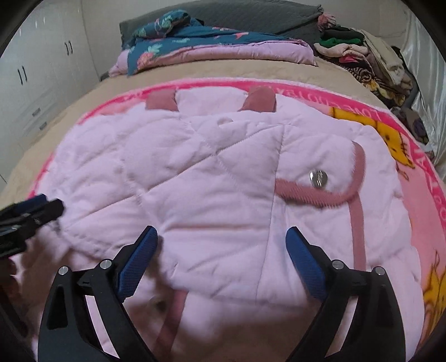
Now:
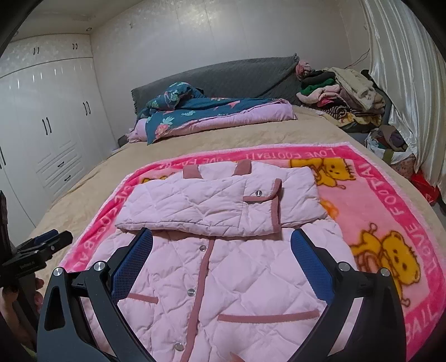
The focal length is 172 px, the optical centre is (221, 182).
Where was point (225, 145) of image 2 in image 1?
[225, 75]
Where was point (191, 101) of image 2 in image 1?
[186, 29]
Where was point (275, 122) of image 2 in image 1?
[291, 63]
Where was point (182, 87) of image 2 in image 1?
[178, 14]
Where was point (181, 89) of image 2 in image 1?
[176, 15]
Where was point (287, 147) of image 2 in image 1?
[318, 90]
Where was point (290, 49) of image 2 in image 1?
out of view
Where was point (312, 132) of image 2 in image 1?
[342, 84]
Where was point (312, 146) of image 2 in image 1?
[350, 99]
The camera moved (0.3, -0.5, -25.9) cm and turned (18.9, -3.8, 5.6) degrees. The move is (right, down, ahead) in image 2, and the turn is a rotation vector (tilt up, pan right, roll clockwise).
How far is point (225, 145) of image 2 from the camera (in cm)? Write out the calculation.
In image 1: (225, 75)
Lens distortion: too large to triangulate
Depth by eye: about 90.4 cm
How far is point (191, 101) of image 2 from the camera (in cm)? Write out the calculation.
In image 1: (186, 29)
Lens distortion: too large to triangulate
Depth by eye: about 145.2 cm
